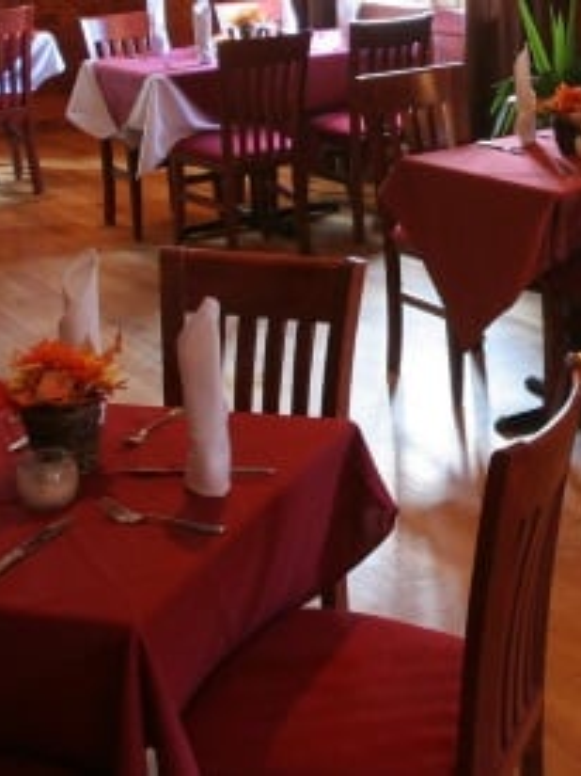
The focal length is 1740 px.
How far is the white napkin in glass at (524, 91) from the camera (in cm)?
449.6
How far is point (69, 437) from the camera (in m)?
2.23
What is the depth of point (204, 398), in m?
2.21
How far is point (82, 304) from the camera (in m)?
2.47
